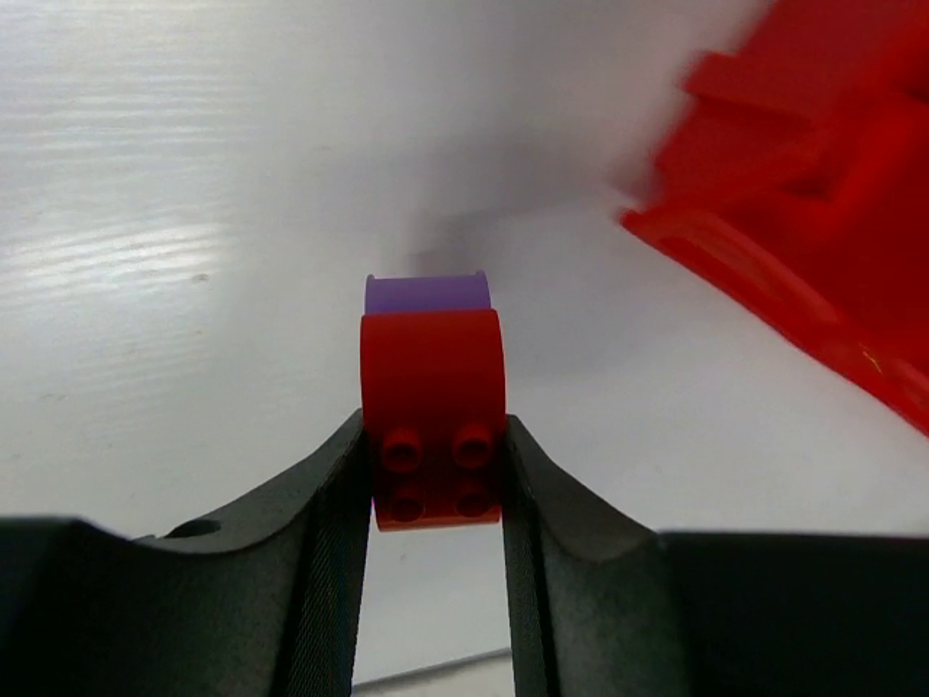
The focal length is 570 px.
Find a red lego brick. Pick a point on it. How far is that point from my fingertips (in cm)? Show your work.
Where the fingertips would meet: pixel (439, 419), depth ≈ 14.9 cm
Red lego brick: pixel (433, 385), depth ≈ 13.1 cm
Ahead = object depth - fingertip depth = 13.1 - 14.9 = -1.8 cm
Right of the fingertips ≈ -0.1 cm
Down from the fingertips ≈ -1.0 cm
Straight-line distance = √(ahead² + right² + down²) = √((-1.8)² + (-0.1)² + (-1.0)²) = 2.1 cm
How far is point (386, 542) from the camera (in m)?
0.29
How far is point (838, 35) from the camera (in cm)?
14.7
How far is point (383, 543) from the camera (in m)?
0.29
